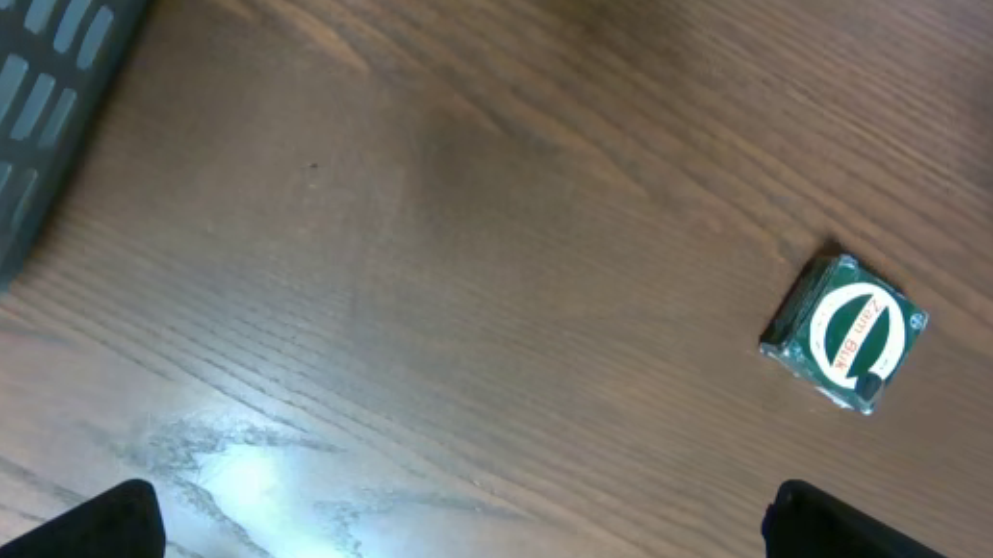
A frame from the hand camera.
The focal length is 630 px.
What lateral correction lines the TCP up with the green packet?
A. 204 mm right
B. 204 mm left
A.
How far from the camera would you say the green packet is?
A. 545 mm
B. 326 mm
B.
